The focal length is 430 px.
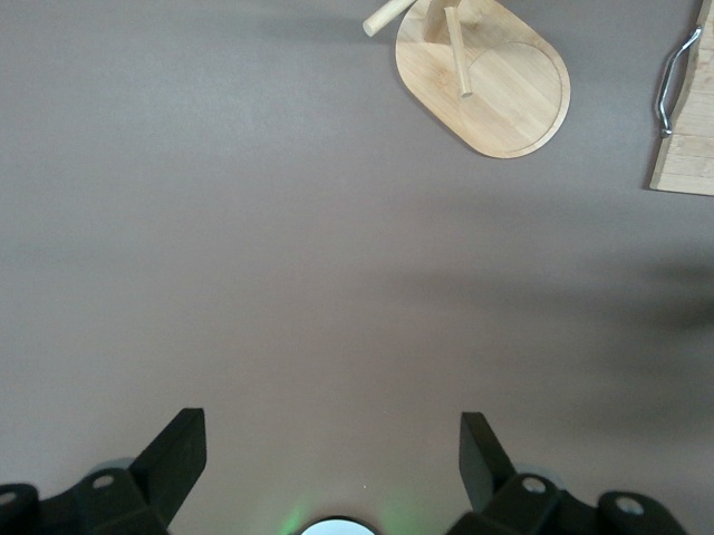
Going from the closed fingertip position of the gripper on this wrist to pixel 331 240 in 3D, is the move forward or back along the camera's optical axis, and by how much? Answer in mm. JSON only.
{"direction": "forward", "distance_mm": 400}

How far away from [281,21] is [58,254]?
0.424 meters

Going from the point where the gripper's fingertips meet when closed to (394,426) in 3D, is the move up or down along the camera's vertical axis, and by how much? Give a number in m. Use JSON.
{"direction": "down", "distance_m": 0.165}

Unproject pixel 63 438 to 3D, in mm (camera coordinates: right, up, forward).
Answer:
(-461, -258, 664)

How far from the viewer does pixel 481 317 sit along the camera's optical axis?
585 millimetres

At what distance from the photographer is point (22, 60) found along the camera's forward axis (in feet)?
1.692

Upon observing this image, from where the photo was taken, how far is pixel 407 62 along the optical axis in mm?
495

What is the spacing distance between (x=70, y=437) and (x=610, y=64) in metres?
0.905

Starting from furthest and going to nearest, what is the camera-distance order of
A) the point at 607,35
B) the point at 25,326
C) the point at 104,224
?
the point at 25,326
the point at 104,224
the point at 607,35

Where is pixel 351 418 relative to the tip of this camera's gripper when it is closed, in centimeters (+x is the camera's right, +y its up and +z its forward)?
(-0.2, -15.3, 47.1)

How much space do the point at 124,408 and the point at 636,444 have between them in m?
0.762

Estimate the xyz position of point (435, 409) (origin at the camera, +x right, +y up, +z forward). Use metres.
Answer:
(0.109, -0.199, 0.627)

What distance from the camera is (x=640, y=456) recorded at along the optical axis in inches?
25.03

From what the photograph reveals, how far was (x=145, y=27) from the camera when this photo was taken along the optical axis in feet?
1.647

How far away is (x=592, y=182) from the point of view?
1.746 feet

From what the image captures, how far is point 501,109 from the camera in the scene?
1.657ft

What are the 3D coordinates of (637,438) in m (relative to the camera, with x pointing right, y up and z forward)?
(0.406, -0.244, 0.628)

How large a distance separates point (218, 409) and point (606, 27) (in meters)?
0.705

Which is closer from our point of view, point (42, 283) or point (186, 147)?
point (186, 147)

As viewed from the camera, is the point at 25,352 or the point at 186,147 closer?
the point at 186,147

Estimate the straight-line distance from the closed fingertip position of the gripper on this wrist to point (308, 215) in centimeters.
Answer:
41.8

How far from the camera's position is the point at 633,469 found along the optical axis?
642 mm

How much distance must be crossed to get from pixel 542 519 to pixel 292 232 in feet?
1.634

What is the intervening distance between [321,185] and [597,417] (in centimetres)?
51.1

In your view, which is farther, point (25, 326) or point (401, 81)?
point (25, 326)

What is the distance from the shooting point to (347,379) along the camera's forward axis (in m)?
0.618

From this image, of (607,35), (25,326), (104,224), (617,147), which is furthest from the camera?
(25,326)
